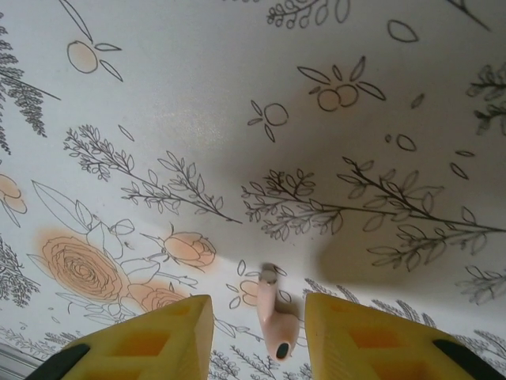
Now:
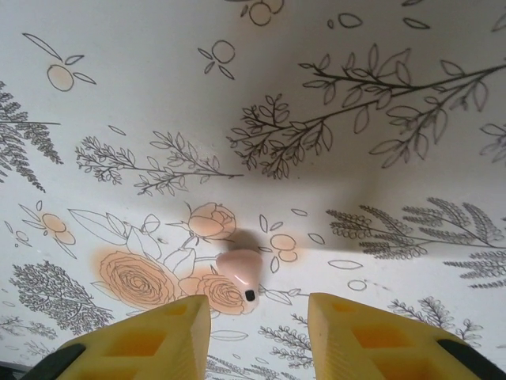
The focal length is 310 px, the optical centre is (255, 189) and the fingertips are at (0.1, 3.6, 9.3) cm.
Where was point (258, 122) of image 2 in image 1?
[280, 187]
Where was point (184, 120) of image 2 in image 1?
[205, 155]
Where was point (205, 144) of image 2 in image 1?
[216, 183]
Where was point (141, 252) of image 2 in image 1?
[100, 247]
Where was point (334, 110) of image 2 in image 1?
[354, 206]
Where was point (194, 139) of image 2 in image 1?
[207, 175]
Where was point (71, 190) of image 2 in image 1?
[44, 165]
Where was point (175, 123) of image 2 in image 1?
[194, 153]
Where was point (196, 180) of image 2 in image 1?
[191, 209]
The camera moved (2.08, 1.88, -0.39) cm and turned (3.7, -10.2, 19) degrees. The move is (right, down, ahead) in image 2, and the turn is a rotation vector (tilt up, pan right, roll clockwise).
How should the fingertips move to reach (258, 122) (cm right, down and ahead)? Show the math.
In image 1: (280, 187)
Lens distortion: small
Corrected for the turn = (280, 187) rotated by (-3.7, 10.2, -19) degrees = (337, 189)
Disparity in x = 337 − 258 = 79 px
Pixels from centre = 337 − 255 = 82 px
Depth = (focal length × move right − pixels from centre × move ahead) ÷ disparity = (310 × 2.08 − 82 × (-0.39)) ÷ 79 = (644.8 − (-31.98)) ÷ 79 = 676.78 ÷ 79 = 8.6 cm
Right of the camera = (x − centre x) × depth ÷ focal length = (258 − 255) × 8.6 ÷ 310 = 0.1 cm
Down from the camera = (y − centre y) × depth ÷ focal length = (122 − 189) × 8.6 ÷ 310 = -1.9 cm
From the fingertips = (right, down, depth) − fingertips = (0.1, -1.9, 8.6) − (0.1, 3.6, 9.3) = (0.0, -5.5, -0.7) cm
Would the fingertips close on that exact spot? no
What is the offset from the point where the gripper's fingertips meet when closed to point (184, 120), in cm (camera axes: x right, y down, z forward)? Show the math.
In image 1: (205, 155)
Lens distortion: small
Corrected for the turn = (205, 155) rotated by (-3.7, 10.2, -19) degrees = (255, 184)
Disparity in x = 255 − 184 = 71 px
Pixels from centre = 255 − 255 = 0 px
Depth = (focal length × move right − pixels from centre × move ahead) ÷ disparity = (310 × 2.08 − 0 × (-0.39)) ÷ 71 = (644.8 − 0) ÷ 71 = 644.8 ÷ 71 = 9.1 cm
Right of the camera = (x − centre x) × depth ÷ focal length = (184 − 255) × 9.1 ÷ 310 = -2.1 cm
Down from the camera = (y − centre y) × depth ÷ focal length = (120 − 189) × 9.1 ÷ 310 = -2.0 cm
From the fingertips = (right, down, depth) − fingertips = (-2.1, -2.0, 9.1) − (0.1, 3.6, 9.3) = (-2.2, -5.6, -0.2) cm
Would the fingertips close on that exact spot? no
